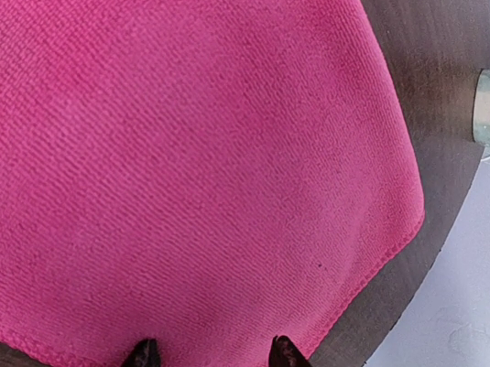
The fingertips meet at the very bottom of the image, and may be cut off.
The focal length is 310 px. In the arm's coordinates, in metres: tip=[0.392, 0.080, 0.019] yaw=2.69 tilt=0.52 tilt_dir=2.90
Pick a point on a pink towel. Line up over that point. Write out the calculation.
Pink towel: at (163, 155)
Where the gripper would land: (204, 339)
Error right in the image ≈ -0.009 m
Error up in the image ≈ 0.065 m
Image right, in the arm's axes = (cos(yaw), sin(yaw)) = (cos(2.69), sin(2.69)) = (-0.900, 0.436)
Image up, in the arm's axes = (-sin(yaw), cos(yaw)) = (-0.436, -0.900)
Move = error right × image right + error up × image up = -0.009 × (-0.900, 0.436) + 0.065 × (-0.436, -0.900) = (-0.020, -0.062) m
Goal = tip + move = (0.392, 0.080) + (-0.020, -0.062) = (0.372, 0.018) m
Distance to move = √((-0.020)² + (-0.062)²) = 0.065 m
Lined up already (within 0.02 m)? 0.065 ≥ 0.02, so no
